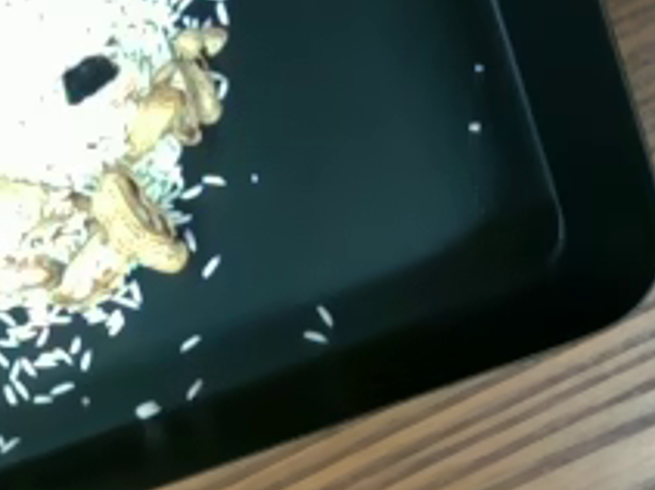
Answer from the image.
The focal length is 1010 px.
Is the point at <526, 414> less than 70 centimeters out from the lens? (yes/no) yes
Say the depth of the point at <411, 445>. 30.4 centimeters
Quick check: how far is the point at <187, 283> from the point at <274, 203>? 3.3 centimeters
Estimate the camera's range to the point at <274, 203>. 28.8 centimeters
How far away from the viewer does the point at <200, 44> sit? 27.9 centimeters
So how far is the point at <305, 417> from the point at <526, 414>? 7.0 centimeters
